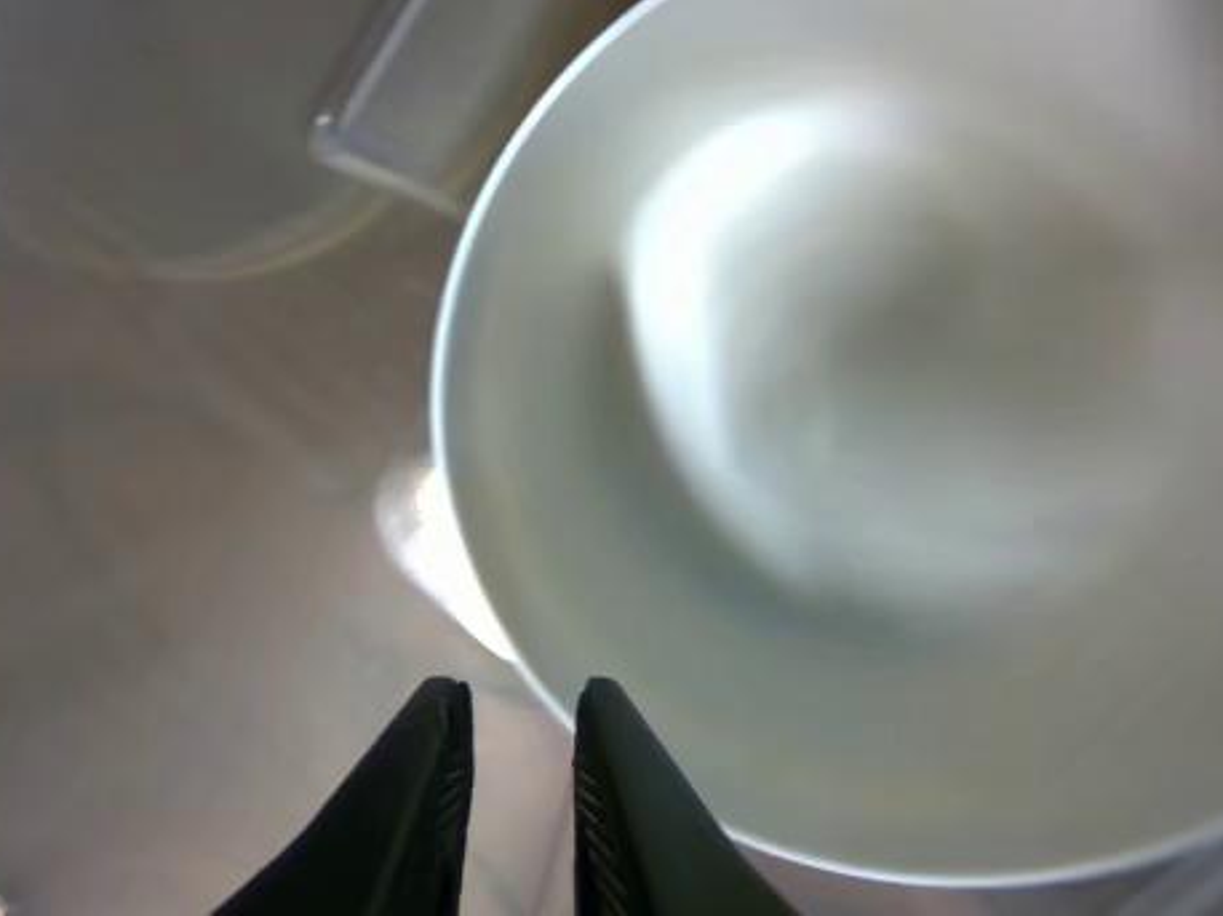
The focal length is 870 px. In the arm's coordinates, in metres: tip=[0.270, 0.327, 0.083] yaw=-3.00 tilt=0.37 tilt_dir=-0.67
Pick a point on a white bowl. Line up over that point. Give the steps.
White bowl: at (903, 393)
Going straight down, the gripper lands at: (610, 561)
Offset right in the image ≈ 0.052 m
Offset up in the image ≈ 0.030 m
Image right, in the arm's axes = (cos(yaw), sin(yaw)) = (cos(-3.00), sin(-3.00)) = (-0.990, -0.141)
Image up, in the arm's axes = (-sin(yaw), cos(yaw)) = (0.141, -0.990)
Move = offset right × image right + offset up × image up = 0.052 × (-0.990, -0.141) + 0.030 × (0.141, -0.990) = (-0.047, -0.037) m
Target = tip + move = (0.270, 0.327) + (-0.047, -0.037) = (0.223, 0.290) m
Distance to move = √((-0.047)² + (-0.037)²) = 0.060 m
Lined up before the move (within 0.02 m)? 0.060 ≥ 0.02, so no
